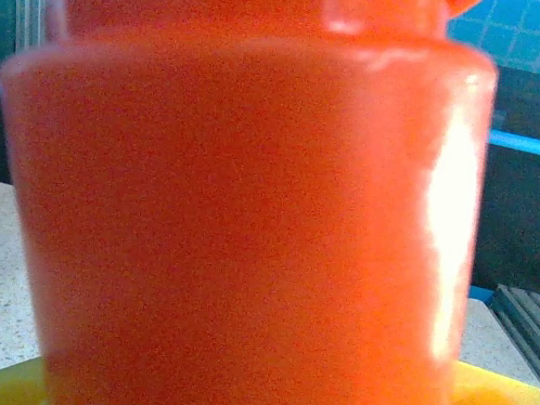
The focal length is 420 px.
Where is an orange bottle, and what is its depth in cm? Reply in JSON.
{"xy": [247, 136], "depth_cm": 4.2}
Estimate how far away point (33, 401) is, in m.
0.07
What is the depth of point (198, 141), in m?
0.04
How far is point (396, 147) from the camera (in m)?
0.04
